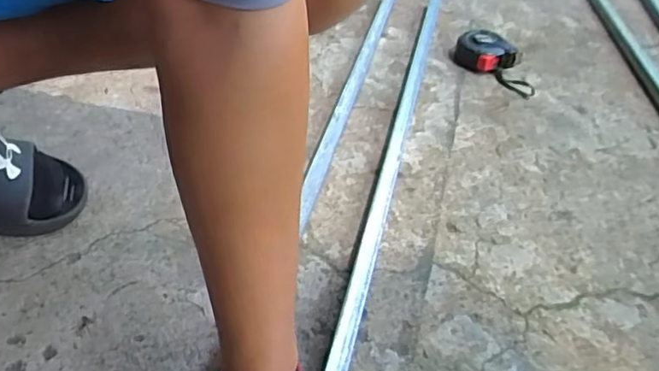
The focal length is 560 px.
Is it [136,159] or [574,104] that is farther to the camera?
[574,104]

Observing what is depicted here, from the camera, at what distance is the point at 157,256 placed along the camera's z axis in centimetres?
57.0

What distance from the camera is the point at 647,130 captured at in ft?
2.929

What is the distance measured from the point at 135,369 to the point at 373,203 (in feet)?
1.030

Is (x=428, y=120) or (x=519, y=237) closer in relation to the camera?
(x=519, y=237)

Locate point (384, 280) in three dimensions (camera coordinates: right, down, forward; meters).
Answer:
(0.056, 0.101, 0.609)

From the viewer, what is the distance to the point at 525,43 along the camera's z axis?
1008mm

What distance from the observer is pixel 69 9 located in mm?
401

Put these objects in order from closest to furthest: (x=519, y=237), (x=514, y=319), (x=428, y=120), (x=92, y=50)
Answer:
(x=92, y=50)
(x=514, y=319)
(x=519, y=237)
(x=428, y=120)

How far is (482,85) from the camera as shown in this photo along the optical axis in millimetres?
898

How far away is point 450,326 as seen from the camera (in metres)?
0.583

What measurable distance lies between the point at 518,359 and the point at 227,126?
40.7 centimetres

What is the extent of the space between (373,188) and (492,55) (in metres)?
0.365

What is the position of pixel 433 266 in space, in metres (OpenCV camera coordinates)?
(0.111, 0.088, 0.634)

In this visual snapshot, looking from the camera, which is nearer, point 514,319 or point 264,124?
point 264,124

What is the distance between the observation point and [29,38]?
1.389 feet

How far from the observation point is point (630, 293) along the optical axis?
2.172ft

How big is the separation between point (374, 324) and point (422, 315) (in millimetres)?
53

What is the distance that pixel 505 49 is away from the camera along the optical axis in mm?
905

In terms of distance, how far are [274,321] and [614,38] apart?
38.19 inches

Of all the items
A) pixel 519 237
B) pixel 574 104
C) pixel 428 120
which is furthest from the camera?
pixel 574 104

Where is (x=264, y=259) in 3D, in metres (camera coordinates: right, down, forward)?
(-0.040, 0.044, 0.334)

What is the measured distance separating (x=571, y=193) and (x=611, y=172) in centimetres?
8.6
